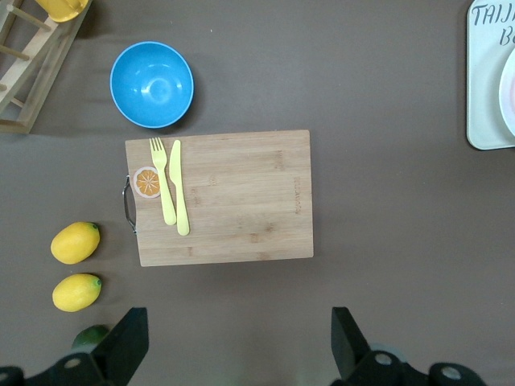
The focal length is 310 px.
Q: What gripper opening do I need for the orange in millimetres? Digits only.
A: 44
